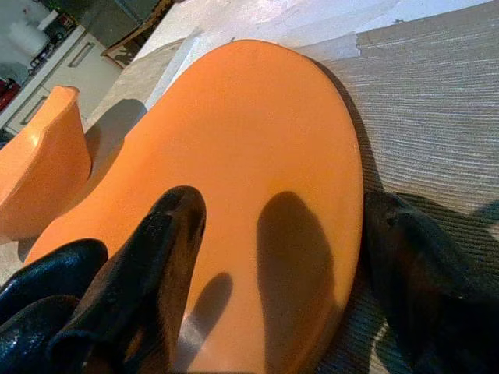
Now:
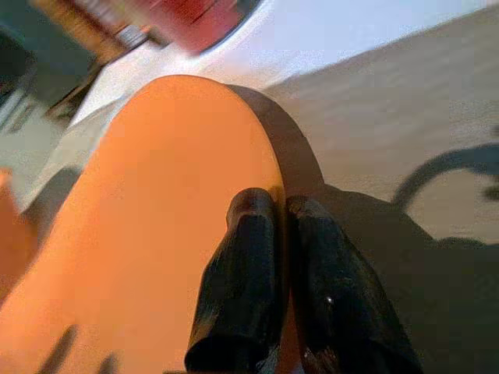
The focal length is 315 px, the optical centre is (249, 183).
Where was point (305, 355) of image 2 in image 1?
on the gripper
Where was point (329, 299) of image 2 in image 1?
on the gripper
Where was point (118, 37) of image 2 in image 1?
out of view
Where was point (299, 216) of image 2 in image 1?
on the gripper
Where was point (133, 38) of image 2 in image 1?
out of view
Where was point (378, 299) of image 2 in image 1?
on the gripper
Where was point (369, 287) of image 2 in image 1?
on the gripper
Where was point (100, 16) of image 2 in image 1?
out of view
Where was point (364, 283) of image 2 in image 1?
on the gripper
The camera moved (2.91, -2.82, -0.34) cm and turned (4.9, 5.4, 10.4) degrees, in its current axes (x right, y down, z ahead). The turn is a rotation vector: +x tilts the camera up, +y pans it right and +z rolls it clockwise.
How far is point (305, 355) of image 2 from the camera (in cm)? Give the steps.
Match in image 1: it moves with the camera, so can't triangulate
Estimated depth ≈ 6.3 cm
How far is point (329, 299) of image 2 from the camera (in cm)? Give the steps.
Match in image 1: it moves with the camera, so can't triangulate
Estimated depth ≈ 6.1 cm
